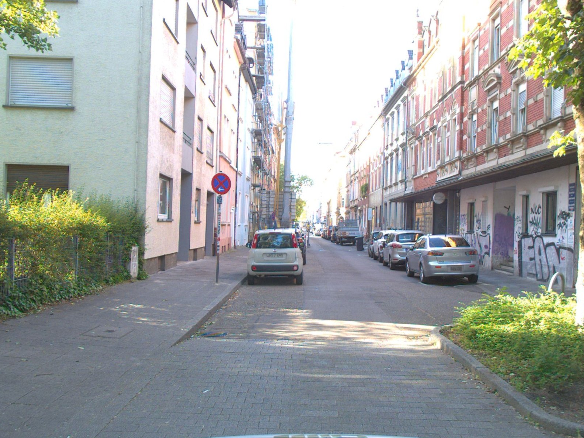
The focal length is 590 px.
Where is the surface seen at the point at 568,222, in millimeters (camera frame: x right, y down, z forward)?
(8097, 106, 17278)

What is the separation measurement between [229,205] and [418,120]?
46.6 ft

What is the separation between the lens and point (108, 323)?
8731mm

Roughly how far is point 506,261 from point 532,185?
4.66 m

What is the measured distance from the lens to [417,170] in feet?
131

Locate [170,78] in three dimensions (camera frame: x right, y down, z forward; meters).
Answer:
(-3.72, -4.10, 18.03)

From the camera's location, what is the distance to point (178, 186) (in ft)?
65.0

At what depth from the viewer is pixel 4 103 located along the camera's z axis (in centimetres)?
1561

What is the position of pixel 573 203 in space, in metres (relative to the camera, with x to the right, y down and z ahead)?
(8.13, -0.44, 17.03)

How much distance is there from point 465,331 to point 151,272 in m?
10.7

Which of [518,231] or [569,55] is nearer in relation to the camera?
[569,55]

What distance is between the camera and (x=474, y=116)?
27.7 m

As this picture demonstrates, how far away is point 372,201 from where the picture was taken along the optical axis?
64850mm

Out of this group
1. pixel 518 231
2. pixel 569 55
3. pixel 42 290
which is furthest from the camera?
pixel 518 231

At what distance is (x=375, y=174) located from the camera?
64.0 m

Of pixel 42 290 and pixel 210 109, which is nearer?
pixel 42 290

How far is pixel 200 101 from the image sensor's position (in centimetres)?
2372

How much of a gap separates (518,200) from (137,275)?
13.9 metres

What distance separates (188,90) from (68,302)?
1263cm

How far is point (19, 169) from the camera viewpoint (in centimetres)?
1583

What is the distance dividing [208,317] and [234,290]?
4077 mm

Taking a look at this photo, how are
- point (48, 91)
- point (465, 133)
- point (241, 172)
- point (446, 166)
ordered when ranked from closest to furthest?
1. point (48, 91)
2. point (465, 133)
3. point (446, 166)
4. point (241, 172)

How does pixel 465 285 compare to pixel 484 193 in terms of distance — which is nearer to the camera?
pixel 465 285
